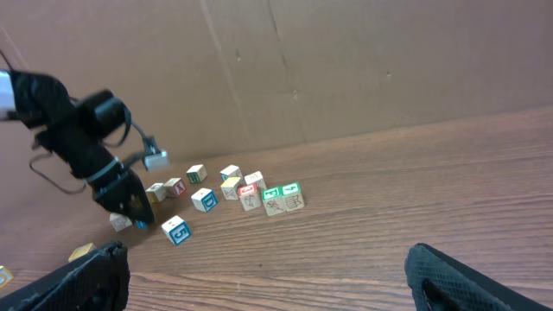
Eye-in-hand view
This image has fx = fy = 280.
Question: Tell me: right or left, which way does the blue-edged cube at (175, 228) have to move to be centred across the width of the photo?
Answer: Right.

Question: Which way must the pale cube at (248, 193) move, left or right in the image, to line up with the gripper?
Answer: Right.

